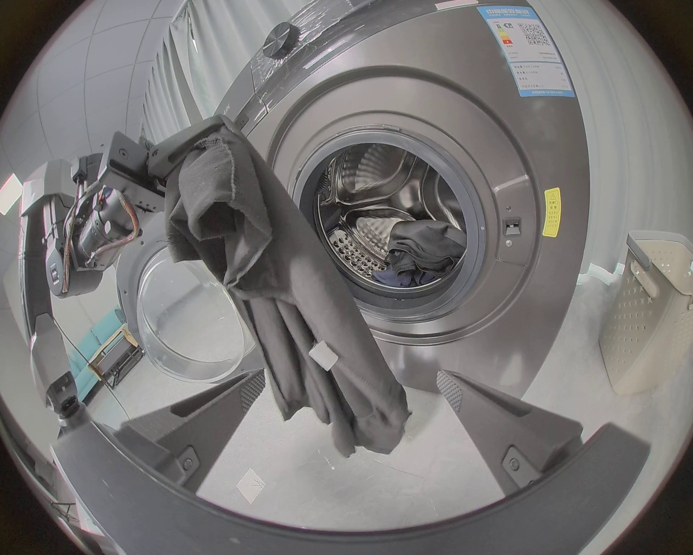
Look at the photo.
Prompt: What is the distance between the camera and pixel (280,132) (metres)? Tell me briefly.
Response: Seen from the camera, pixel (280,132) lies at a depth of 0.241 metres.

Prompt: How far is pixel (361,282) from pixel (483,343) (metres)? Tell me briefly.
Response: The actual distance between pixel (361,282) and pixel (483,343) is close to 0.279 metres.

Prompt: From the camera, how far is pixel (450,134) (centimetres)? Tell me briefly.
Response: The estimated depth of pixel (450,134) from the camera is 15.4 centimetres.

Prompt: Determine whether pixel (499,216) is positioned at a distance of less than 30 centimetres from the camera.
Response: yep

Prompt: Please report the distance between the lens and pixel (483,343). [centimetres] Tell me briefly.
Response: From the viewpoint of this photo, pixel (483,343) is 27.0 centimetres away.

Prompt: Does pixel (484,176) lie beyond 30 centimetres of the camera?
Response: nope

